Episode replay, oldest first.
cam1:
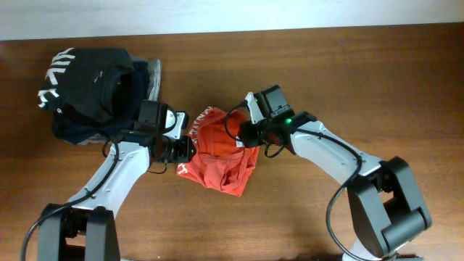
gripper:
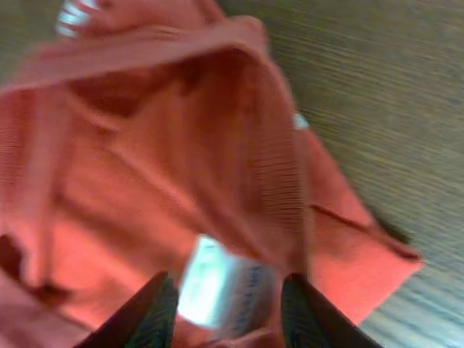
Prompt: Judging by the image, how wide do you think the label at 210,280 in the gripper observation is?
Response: 1.4 inches

